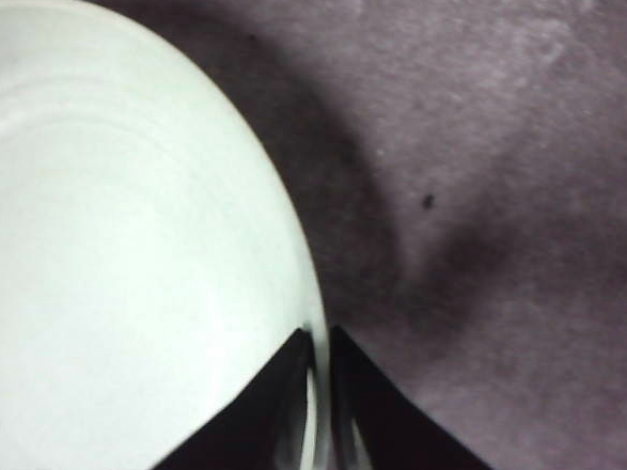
How far away from the viewer does the surface at (200, 209) sit?
Around 13.9 centimetres

Answer this for the image: the surface at (611, 377) closer to the camera than the surface at (191, 37)? Reply YES or NO.
YES

Which is closer to the camera if you compare the surface at (621, 405) and the surface at (123, 109)?
The surface at (621, 405)

Tell me if the surface at (605, 163) is nearer to the camera than 22 centimetres. Reply YES or NO.
YES

Work out how far the surface at (365, 150) is from the camera's viewpoint.
Around 12.6 centimetres

What's the distance between the surface at (200, 209) and the surface at (191, 37)?
Around 5.1 centimetres

